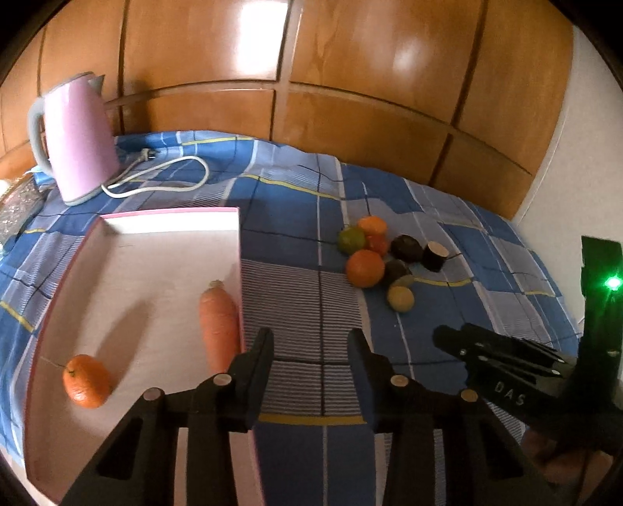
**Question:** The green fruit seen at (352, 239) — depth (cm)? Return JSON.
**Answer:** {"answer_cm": 26.3}

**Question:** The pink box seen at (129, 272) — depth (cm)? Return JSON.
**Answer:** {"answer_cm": 19.3}

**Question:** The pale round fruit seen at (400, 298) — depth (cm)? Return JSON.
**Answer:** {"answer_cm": 21.8}

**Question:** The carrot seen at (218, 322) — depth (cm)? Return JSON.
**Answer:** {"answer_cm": 15.4}

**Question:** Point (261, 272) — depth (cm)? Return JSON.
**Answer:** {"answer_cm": 23.2}

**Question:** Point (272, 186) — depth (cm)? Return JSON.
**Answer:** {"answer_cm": 33.6}

